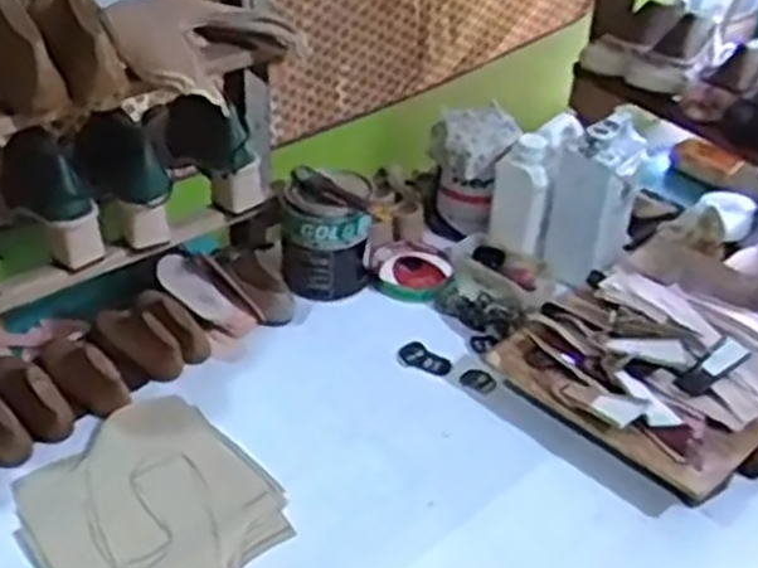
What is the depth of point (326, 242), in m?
1.145
